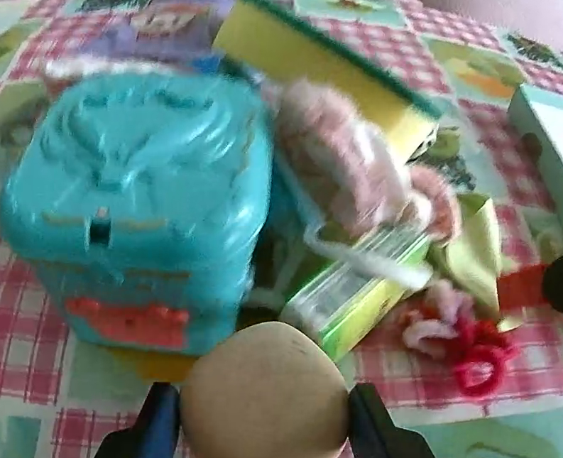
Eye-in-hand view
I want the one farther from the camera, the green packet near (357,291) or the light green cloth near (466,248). The light green cloth
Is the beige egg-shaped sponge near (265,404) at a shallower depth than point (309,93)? Yes
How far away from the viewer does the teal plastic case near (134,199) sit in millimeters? 110 millimetres
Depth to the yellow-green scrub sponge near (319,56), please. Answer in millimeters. 158 millimetres
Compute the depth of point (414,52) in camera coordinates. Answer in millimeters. 374 millimetres
